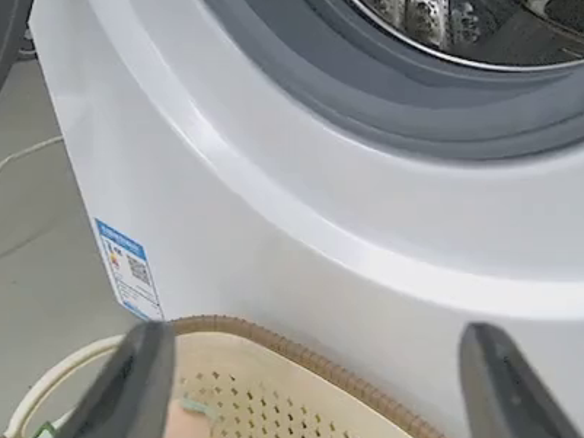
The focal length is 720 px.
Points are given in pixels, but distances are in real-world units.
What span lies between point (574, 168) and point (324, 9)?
19.7 centimetres

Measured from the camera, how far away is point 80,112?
559mm

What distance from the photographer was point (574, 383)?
0.352 metres

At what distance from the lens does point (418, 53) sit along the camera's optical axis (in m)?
0.438

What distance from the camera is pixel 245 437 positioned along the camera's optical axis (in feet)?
1.841

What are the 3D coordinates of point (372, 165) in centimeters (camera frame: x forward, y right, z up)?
(40.2, 4.4, 2.9)

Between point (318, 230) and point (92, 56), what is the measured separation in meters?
0.202

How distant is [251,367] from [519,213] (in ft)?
0.811

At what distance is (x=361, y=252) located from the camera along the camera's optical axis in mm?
430

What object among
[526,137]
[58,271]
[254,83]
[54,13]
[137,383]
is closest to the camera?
[137,383]

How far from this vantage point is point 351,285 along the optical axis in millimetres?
437

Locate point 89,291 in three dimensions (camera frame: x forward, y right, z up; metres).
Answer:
(0.794, -0.227, -0.081)

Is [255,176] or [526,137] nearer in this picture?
[526,137]

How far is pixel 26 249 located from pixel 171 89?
471 millimetres

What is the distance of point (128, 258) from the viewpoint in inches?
25.04

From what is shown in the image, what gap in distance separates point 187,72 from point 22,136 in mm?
713

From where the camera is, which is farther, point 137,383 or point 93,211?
point 93,211

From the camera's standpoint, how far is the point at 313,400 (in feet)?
1.621

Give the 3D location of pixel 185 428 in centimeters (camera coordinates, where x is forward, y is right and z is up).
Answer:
(44.7, -6.9, -13.4)

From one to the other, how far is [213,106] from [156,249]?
0.162 metres

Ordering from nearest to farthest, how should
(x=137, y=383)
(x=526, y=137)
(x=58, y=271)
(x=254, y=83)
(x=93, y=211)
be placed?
(x=137, y=383)
(x=526, y=137)
(x=254, y=83)
(x=93, y=211)
(x=58, y=271)

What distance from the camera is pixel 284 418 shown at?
52.4 centimetres

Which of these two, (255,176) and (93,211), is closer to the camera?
(255,176)
